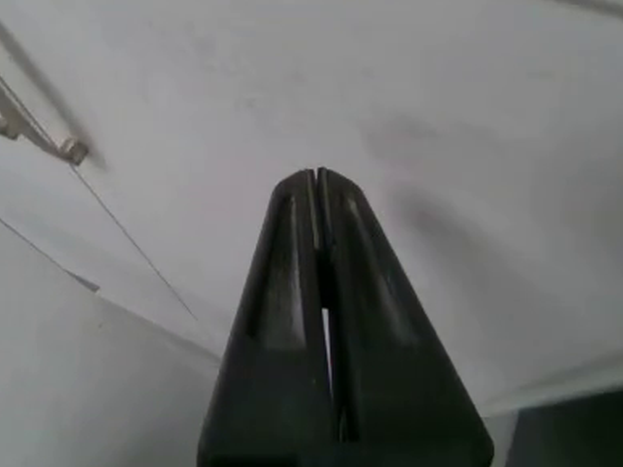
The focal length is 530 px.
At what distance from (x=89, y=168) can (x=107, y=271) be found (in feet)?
1.119

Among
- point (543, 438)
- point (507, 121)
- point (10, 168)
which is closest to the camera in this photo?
point (507, 121)

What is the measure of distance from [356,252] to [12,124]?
249 mm

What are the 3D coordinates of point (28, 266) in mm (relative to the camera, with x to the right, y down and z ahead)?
(-551, 63, 999)

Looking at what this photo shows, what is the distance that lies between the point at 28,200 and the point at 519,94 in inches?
17.85

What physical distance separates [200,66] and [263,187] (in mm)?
71

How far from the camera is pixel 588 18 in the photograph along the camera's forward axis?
0.330 feet

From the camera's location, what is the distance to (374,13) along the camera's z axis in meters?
0.120

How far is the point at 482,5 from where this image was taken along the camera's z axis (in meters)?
0.107

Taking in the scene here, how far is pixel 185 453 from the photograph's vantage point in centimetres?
88.8

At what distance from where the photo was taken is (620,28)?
0.327 ft

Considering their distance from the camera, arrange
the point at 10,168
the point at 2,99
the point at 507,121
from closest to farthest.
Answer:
the point at 507,121 < the point at 2,99 < the point at 10,168

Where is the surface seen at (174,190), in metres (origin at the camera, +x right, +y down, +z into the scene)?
(-0.073, -0.023, 0.278)

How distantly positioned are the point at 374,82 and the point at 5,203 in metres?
0.508

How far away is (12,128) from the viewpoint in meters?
0.277

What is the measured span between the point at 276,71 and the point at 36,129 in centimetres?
18.4

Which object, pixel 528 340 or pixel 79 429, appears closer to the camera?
pixel 528 340

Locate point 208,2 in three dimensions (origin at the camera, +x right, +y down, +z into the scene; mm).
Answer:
(-28, -62, 139)

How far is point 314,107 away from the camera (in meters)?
0.160

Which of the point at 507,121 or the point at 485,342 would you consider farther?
the point at 485,342

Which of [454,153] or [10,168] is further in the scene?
[10,168]

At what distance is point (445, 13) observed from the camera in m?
0.112

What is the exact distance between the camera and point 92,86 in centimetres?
20.9
